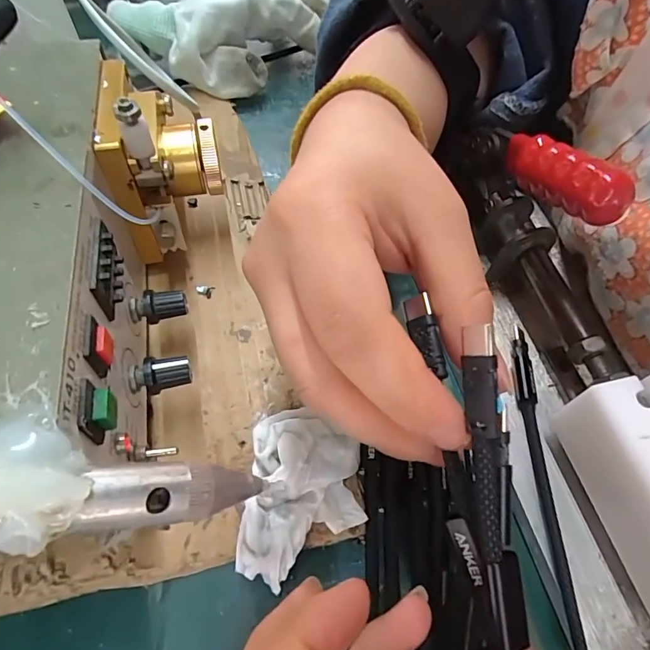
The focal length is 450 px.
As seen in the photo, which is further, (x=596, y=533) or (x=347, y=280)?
(x=596, y=533)

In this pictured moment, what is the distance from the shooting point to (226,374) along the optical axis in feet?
0.651

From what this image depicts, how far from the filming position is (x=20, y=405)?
0.101 meters

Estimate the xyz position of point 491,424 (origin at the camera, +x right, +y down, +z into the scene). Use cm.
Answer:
(3.7, 2.2, 10.0)

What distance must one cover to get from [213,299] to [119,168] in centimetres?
7.1

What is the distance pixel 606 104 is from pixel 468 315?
14.0cm

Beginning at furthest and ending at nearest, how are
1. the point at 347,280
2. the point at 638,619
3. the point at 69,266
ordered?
the point at 638,619
the point at 69,266
the point at 347,280

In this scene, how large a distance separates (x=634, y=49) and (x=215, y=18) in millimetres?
228

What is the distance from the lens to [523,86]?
221mm

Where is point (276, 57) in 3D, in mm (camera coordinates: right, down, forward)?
(-36, -195, 323)

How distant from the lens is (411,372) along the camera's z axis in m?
0.102

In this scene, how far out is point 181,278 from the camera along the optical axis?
0.225 m

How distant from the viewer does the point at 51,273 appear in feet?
0.402

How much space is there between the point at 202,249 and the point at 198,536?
0.452ft

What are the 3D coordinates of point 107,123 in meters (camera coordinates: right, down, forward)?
(-0.083, -0.077, 0.169)

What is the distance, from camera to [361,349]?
100mm

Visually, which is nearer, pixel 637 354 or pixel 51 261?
pixel 51 261

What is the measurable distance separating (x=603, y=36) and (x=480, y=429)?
0.173m

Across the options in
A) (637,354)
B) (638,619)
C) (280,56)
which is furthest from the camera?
(280,56)

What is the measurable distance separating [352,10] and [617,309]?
0.616 feet

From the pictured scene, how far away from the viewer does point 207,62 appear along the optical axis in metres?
0.285

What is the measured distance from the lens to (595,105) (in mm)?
198

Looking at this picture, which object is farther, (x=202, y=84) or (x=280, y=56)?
(x=280, y=56)
